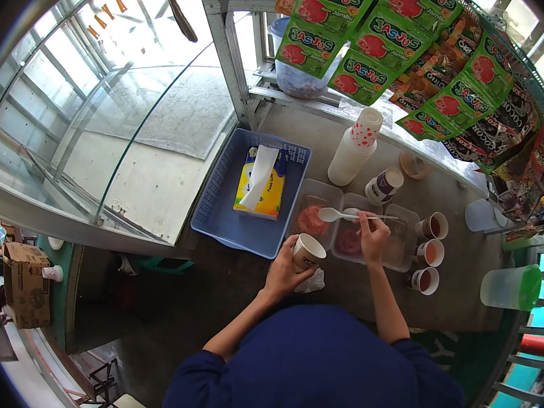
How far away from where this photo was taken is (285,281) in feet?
1.31

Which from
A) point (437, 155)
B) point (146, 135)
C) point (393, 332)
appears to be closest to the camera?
point (393, 332)

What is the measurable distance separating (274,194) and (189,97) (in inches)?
16.27

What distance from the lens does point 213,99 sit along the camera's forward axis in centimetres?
54.5

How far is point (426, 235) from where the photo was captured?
1.491 ft

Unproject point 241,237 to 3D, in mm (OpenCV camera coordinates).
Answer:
(-77, 83, 521)

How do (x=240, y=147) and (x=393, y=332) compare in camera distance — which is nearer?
(x=393, y=332)

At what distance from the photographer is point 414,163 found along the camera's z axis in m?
0.53

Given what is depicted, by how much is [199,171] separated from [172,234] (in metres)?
0.16

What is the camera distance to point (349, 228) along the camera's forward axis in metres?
0.52

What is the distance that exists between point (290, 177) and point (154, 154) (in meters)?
0.40

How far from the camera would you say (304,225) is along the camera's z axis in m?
0.53

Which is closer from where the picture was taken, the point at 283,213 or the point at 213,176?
the point at 213,176

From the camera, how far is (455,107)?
0.526 ft

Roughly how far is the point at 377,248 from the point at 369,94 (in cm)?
29.4

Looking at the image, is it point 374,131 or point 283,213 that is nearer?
point 374,131

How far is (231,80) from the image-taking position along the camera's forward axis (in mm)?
358

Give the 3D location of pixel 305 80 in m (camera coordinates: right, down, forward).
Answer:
(0.073, -0.285, 0.415)

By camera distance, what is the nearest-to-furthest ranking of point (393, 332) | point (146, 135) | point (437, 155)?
point (393, 332)
point (437, 155)
point (146, 135)

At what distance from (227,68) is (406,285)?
0.70 m

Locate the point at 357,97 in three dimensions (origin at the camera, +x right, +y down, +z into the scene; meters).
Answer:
(0.124, -0.158, 0.261)

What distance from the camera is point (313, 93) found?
0.42 metres

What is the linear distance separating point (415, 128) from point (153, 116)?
688 millimetres
